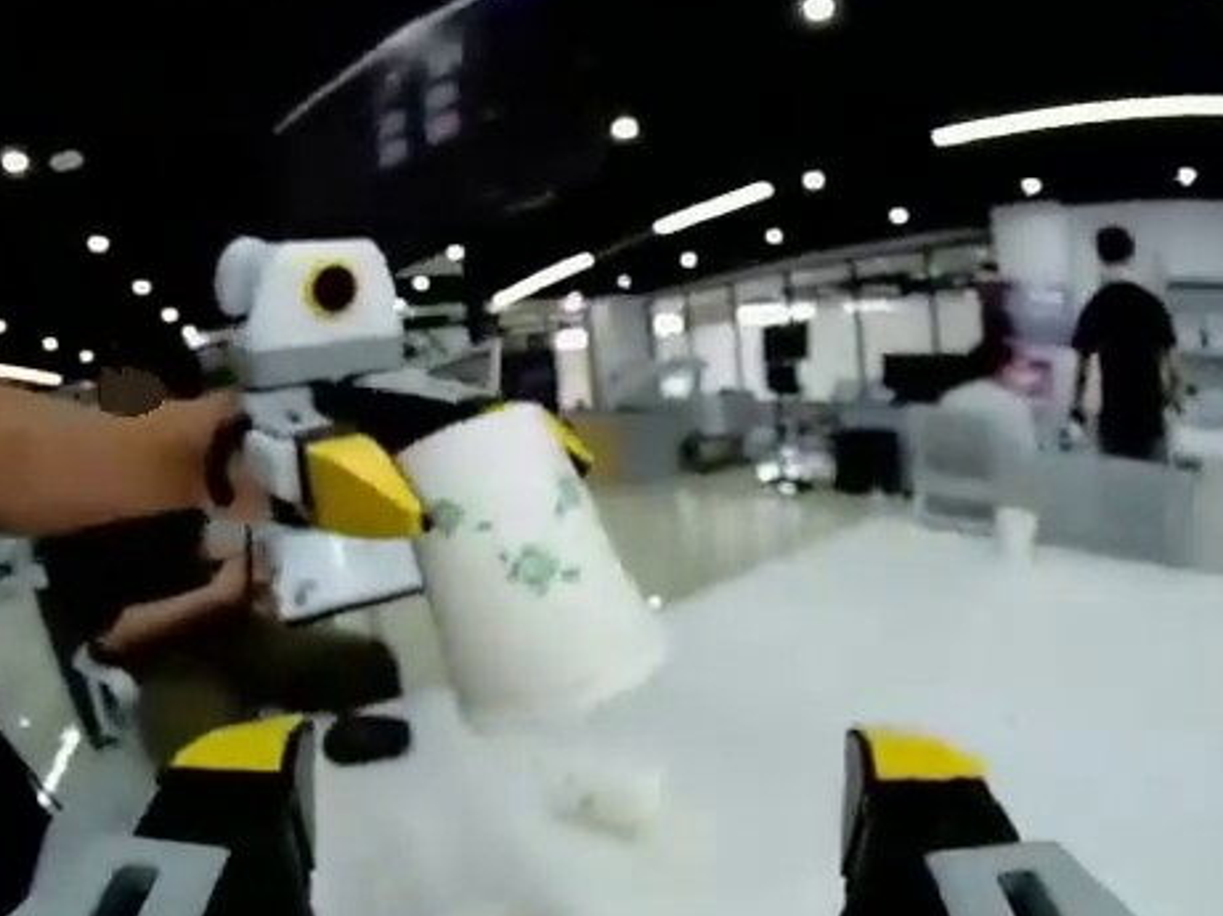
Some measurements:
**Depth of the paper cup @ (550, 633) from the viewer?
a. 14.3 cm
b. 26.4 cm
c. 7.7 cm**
a

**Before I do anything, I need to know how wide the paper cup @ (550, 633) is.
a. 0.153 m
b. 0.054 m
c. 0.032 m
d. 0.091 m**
b

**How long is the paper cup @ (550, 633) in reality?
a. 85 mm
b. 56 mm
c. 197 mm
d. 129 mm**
a

